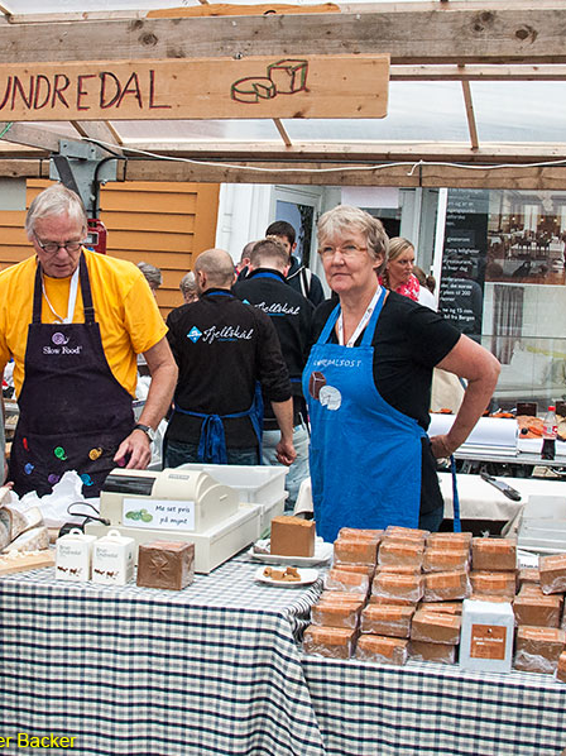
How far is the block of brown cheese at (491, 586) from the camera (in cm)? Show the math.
Endpoints: (471, 585), (517, 587)
True span ≈ 11.4 cm
Span in the image = √((517 − 471)² + (587 − 585)²) = 46 px
Focal length ≈ 1060 px
Distance from the camera = focal length × true span ÷ span in the image = 1060 × 11.4 ÷ 46 = 262.7 cm
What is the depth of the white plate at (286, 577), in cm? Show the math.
Endpoints: (255, 574), (317, 578)
True span ≈ 16.6 cm
Span in the image = √((317 − 255)² + (578 − 574)²) = 62 px
Distance from the camera = focal length × true span ÷ span in the image = 1060 × 16.6 ÷ 62 = 283.8 cm
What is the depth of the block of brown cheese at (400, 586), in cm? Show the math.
Endpoints: (371, 588), (423, 590)
True span ≈ 12.8 cm
Span in the image = √((423 − 371)² + (590 − 588)²) = 52 px
Distance from the camera = focal length × true span ÷ span in the image = 1060 × 12.8 ÷ 52 = 260.9 cm
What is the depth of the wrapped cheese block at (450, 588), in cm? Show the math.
Endpoints: (423, 588), (470, 585)
True span ≈ 11.5 cm
Span in the image = √((470 − 423)² + (588 − 585)²) = 47 px
Distance from the camera = focal length × true span ÷ span in the image = 1060 × 11.5 ÷ 47 = 259.4 cm
